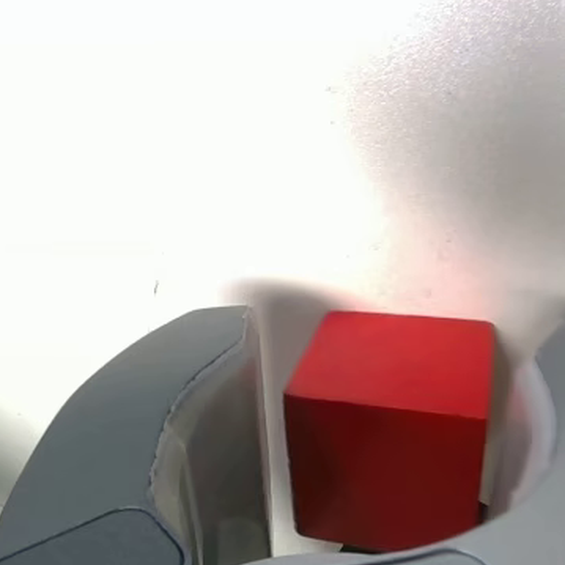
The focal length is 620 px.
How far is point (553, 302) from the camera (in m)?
0.136
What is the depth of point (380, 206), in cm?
13.9
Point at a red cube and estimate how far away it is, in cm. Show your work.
Location: (386, 400)
Opposite edges: (286, 426), (485, 439)
Size in pixels = √((485 − 286)² + (439 − 426)²) = 199 px
Actual size ≈ 3.8 cm
Distance = focal length × actual size ÷ size in pixels = 620 × 3.8 ÷ 199 = 11.8 cm
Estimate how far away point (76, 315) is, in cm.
18.7
